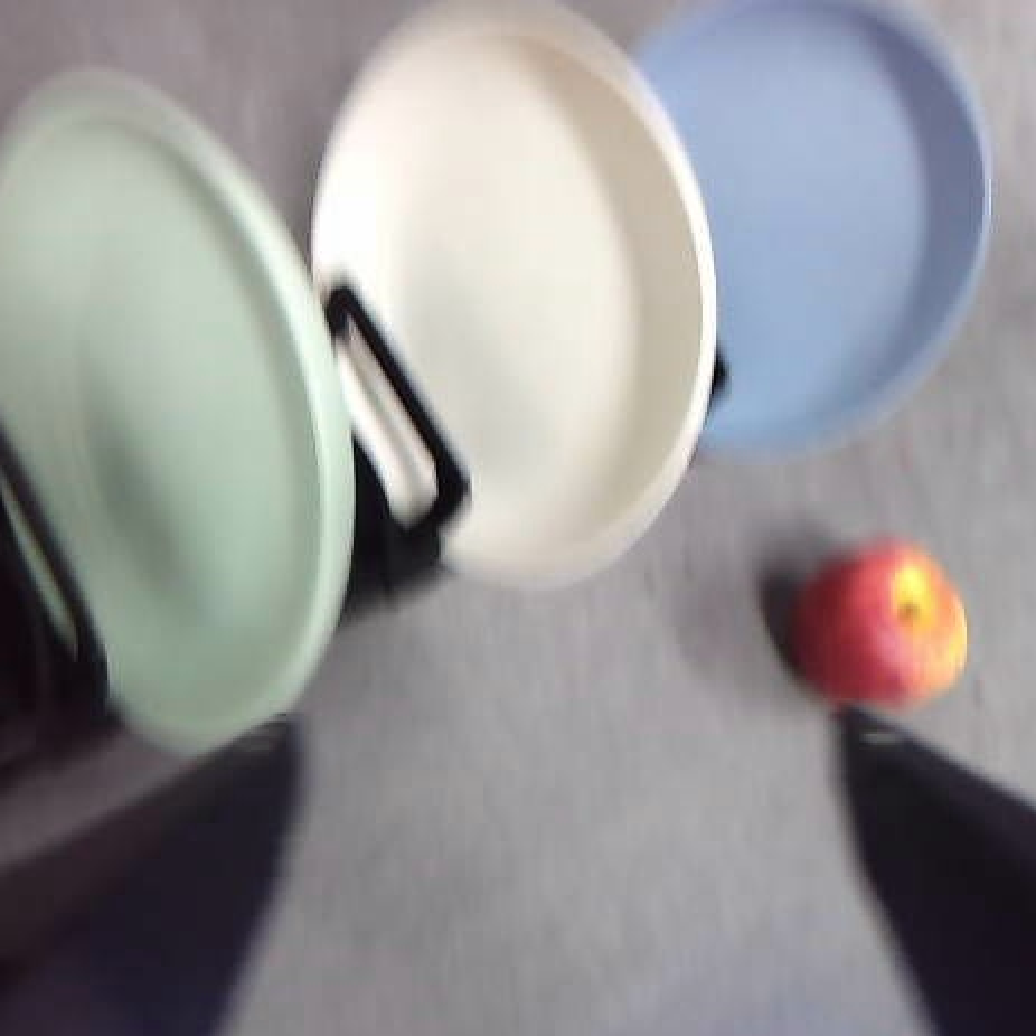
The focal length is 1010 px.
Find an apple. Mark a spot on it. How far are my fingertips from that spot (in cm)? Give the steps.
Where the fingertips would meet: pixel (570, 743), depth ≈ 13.3 cm
Apple: pixel (880, 620), depth ≈ 44.1 cm
Ahead = object depth - fingertip depth = 44.1 - 13.3 = 30.8 cm
Right of the fingertips ≈ 13.4 cm
Down from the fingertips ≈ 0.9 cm
Straight-line distance = sqrt(ahead^2 + right^2 + down^2) = sqrt(30.8^2 + 13.4^2 + 0.9^2) = 33.6 cm
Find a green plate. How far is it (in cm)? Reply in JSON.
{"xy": [159, 385], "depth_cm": 34.0}
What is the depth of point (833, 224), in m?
0.445
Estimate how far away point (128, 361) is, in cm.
34.8
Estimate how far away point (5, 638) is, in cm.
37.0
